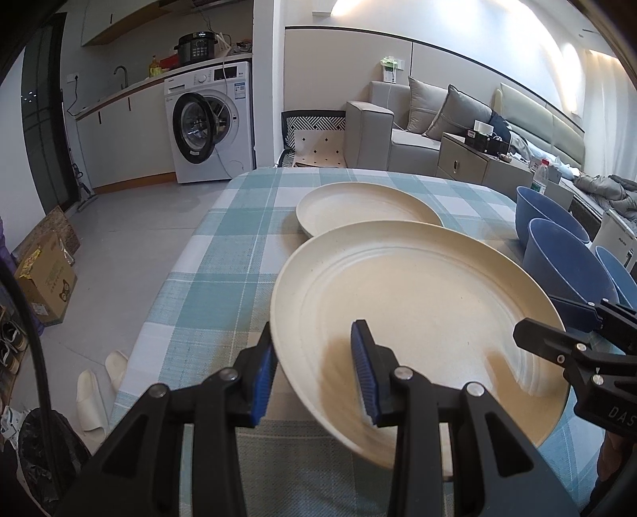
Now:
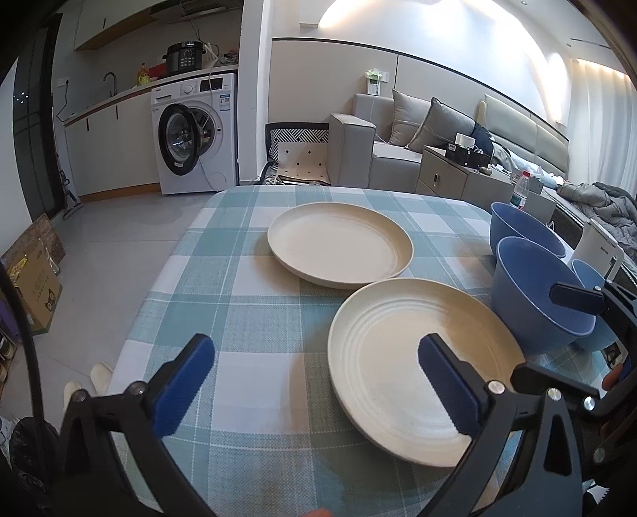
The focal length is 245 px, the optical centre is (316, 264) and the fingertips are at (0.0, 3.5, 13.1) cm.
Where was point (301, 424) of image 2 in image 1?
[339, 408]
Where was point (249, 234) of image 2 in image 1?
[275, 214]
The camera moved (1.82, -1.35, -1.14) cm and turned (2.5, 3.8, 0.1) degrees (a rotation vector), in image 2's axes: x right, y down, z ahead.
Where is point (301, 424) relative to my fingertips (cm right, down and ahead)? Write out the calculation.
In image 1: (339, 408)
Lens distortion: too large to triangulate
Estimated depth ≈ 15.7 cm
Right of the camera ≈ -1.1 cm
Down from the camera ≈ 12.2 cm
Offset = (right, down, depth) − fingertips = (-1.1, 12.2, 15.7) − (0.0, 3.5, 13.1) = (-1.1, 8.7, 2.6) cm
Between the fingers? no
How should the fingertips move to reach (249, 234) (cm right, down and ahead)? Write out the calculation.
In image 1: (275, 214)
Lens distortion: small
Without the rotation = (275, 214) rotated by (-2.5, -3.8, -0.1) degrees = (258, 225)
Parallax in x = 258 − 249 = 9 px, too small to triangulate
Estimated depth ≈ 35.7 cm
Right of the camera ≈ -10.0 cm
Down from the camera ≈ -4.5 cm
Offset = (right, down, depth) − fingertips = (-10.0, -4.5, 35.7) − (0.0, 3.5, 13.1) = (-10.0, -8.0, 22.6) cm
Between the fingers? no
